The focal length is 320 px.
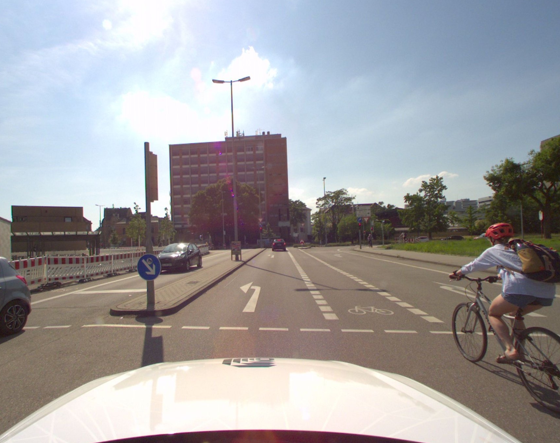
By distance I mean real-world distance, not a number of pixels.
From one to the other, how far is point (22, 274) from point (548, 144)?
47.1 metres

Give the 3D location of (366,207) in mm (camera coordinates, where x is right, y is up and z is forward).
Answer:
(10242, 1607, 40087)

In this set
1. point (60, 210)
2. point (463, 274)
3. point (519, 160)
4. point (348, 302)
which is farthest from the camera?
point (60, 210)

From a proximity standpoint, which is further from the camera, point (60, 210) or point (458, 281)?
point (60, 210)

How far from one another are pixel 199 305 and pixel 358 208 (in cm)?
3511

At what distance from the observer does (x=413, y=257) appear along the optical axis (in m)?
23.1

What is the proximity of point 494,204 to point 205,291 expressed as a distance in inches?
3551

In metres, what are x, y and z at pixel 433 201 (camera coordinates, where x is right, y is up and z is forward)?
(36.18, 4.50, 81.15)

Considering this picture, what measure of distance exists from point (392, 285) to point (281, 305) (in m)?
4.85

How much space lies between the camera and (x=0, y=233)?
1308 centimetres

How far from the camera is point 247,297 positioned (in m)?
8.17

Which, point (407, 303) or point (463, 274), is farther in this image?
point (407, 303)

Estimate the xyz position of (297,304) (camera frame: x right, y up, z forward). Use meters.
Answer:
(0.36, -1.88, 7.24)

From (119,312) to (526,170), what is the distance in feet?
149

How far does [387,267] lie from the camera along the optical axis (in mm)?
16794

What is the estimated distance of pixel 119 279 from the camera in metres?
13.1

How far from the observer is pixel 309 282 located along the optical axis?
1101cm

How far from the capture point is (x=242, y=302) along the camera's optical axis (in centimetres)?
748

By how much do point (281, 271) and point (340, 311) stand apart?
8.36 metres

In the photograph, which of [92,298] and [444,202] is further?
[444,202]

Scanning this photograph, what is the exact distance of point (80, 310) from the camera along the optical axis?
6.82m

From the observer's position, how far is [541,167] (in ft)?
121

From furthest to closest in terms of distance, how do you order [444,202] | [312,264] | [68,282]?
[444,202], [312,264], [68,282]
